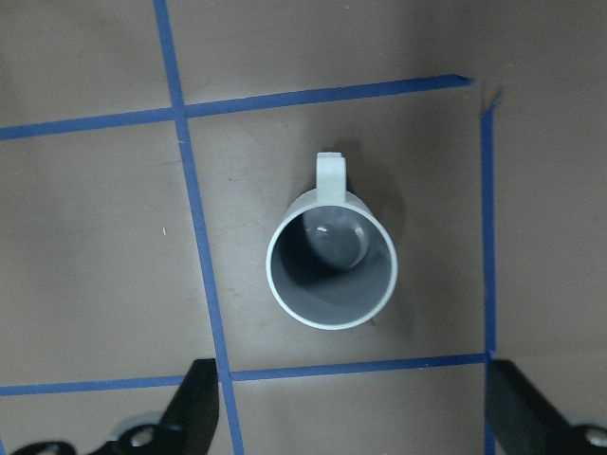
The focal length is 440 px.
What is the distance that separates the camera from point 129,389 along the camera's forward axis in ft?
1.379

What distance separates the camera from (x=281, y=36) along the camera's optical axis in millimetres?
340

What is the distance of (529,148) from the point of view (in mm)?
354

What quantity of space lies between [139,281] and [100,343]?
0.077 meters

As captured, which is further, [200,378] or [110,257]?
[110,257]

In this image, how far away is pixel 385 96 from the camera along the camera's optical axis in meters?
0.348

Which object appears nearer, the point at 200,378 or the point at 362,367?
the point at 200,378

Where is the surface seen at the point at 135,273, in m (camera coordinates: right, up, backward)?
(-0.154, -0.042, -0.391)

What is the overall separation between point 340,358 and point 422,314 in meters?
0.086

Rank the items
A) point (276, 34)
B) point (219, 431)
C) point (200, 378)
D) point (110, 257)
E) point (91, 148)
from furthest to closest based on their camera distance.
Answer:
1. point (219, 431)
2. point (110, 257)
3. point (91, 148)
4. point (276, 34)
5. point (200, 378)

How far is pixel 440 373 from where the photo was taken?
16.05 inches

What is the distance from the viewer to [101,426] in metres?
0.431

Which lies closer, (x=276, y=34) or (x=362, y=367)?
(x=276, y=34)

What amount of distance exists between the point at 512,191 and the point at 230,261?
0.806 ft

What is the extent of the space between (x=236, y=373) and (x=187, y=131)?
0.739ft

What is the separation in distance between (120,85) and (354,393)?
34.0 centimetres

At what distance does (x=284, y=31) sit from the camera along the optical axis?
1.112 ft

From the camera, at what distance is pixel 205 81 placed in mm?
349

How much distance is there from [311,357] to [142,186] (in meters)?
0.215

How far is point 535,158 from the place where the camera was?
0.356m

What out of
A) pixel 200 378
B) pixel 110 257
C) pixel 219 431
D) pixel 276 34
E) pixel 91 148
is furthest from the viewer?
pixel 219 431

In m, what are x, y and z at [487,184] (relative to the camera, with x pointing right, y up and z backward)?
(0.148, 0.035, -0.363)

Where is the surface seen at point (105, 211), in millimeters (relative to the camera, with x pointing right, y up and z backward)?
(-174, 13, -378)
